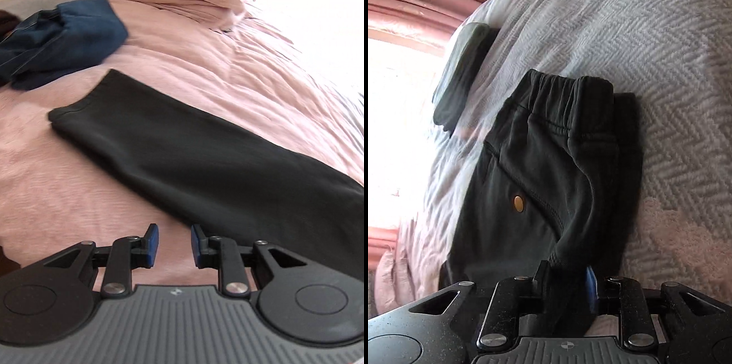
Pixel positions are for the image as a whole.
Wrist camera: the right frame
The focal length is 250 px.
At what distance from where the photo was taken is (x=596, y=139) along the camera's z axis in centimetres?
15.7

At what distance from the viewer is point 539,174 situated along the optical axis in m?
0.19

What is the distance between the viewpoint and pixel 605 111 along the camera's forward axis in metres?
0.16

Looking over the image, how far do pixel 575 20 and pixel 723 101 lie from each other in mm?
220

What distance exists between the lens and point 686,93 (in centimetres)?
13.3

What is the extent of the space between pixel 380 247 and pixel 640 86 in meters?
2.20

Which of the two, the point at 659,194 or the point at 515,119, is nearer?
the point at 659,194

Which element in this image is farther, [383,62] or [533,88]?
[383,62]

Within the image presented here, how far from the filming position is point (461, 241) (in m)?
0.27

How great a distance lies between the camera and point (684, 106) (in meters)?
0.14

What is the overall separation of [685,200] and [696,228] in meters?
0.02

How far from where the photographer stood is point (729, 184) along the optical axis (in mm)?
115

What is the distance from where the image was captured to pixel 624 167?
0.552 feet

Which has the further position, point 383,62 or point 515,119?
point 383,62

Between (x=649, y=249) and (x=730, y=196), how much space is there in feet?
0.20

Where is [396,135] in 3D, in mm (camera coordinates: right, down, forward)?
(-1650, -529, 2300)

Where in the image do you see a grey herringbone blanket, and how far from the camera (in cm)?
(719, 109), 11.6 cm

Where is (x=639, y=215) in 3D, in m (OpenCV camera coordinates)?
(0.058, 0.021, 0.156)

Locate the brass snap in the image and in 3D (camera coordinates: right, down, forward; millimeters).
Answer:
[519, 204], at (-28, 20, 224)
